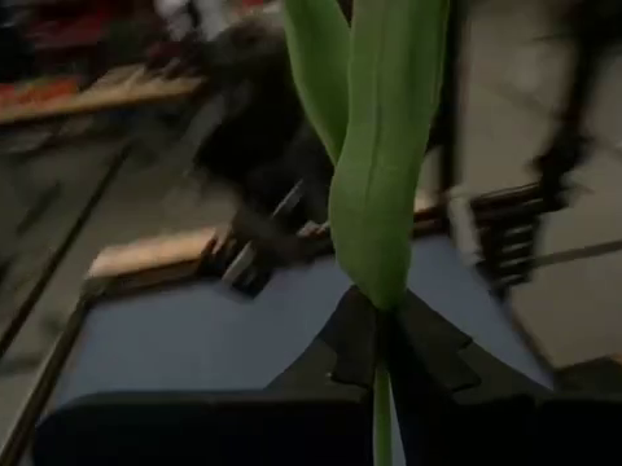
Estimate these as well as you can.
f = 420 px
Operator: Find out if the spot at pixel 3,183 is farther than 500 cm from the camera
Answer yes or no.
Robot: No.
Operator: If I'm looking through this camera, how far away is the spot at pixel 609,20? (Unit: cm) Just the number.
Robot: 67.3
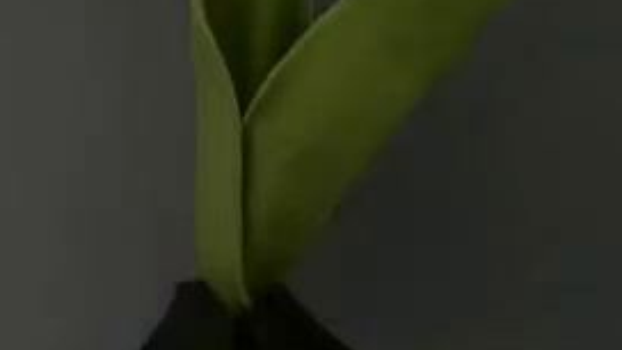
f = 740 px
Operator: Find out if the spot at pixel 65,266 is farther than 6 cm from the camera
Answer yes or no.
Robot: Yes.
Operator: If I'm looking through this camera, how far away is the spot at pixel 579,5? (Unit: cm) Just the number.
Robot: 11.6
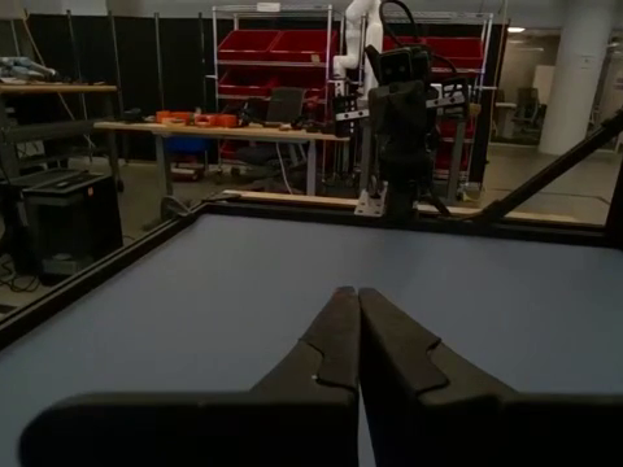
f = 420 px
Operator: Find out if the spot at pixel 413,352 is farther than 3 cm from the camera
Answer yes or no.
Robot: Yes.
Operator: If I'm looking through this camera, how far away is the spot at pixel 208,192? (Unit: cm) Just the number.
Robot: 407.7
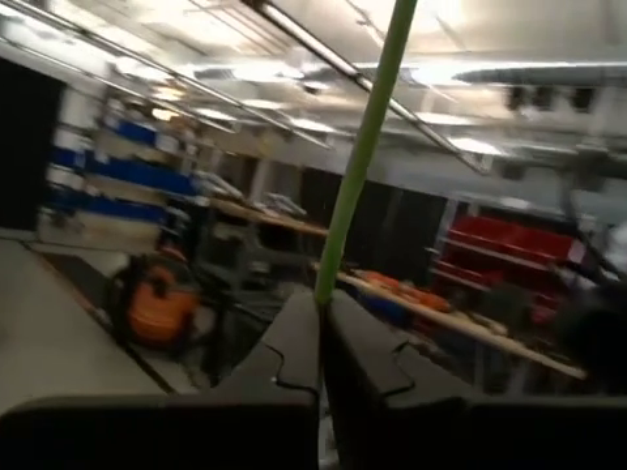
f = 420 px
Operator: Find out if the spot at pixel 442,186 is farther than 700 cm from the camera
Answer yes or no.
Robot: No.
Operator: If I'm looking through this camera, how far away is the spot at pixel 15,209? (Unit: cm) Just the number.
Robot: 379.2
